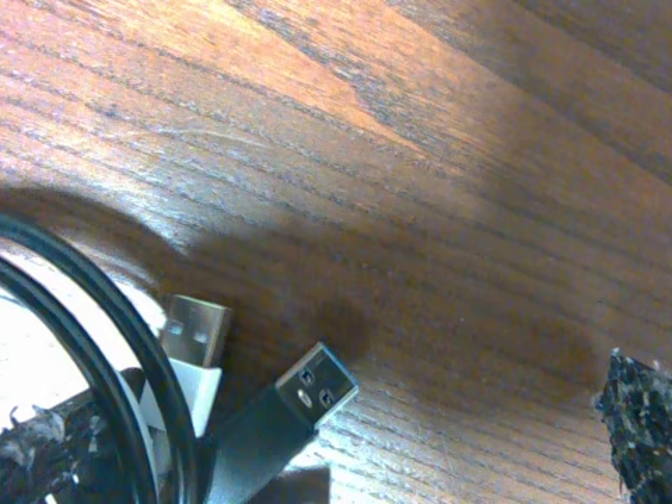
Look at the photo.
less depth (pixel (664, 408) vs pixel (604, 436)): Pixel (664, 408).
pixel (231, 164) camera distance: 93 mm.
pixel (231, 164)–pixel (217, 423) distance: 56 mm.
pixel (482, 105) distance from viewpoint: 89 mm.
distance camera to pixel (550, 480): 99 mm.
